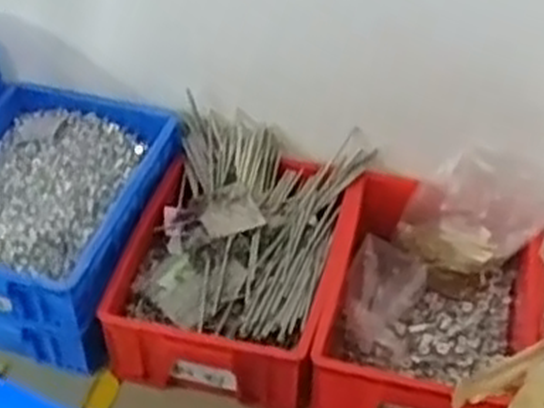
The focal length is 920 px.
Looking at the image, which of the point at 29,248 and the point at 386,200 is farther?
the point at 386,200

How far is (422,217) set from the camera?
155.7 centimetres

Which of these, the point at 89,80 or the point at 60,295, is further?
the point at 89,80

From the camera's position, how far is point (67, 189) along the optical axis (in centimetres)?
148.5

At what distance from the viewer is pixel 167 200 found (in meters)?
1.570

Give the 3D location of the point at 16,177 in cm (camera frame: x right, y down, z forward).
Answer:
(-41.5, -4.2, 150.7)

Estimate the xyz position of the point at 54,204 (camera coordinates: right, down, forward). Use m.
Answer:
(-0.342, 0.001, 1.458)

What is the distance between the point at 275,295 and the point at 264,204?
0.683 feet

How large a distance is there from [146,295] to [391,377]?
0.398 meters

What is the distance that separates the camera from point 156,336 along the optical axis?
4.272 ft

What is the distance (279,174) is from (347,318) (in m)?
0.286

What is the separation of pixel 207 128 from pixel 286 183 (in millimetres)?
177

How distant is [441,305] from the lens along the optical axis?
4.949ft

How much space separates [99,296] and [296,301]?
0.290 metres

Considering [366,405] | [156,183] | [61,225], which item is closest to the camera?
[366,405]

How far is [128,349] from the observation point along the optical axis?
1.367 m

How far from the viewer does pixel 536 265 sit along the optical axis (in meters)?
1.440

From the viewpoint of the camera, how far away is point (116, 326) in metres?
1.334

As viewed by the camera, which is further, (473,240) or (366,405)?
(473,240)

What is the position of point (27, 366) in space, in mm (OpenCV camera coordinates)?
(-386, 256, 1458)

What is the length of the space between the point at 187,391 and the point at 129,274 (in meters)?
0.202

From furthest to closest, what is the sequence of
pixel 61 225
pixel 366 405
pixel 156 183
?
pixel 156 183 > pixel 61 225 > pixel 366 405

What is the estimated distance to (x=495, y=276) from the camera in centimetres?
151.2
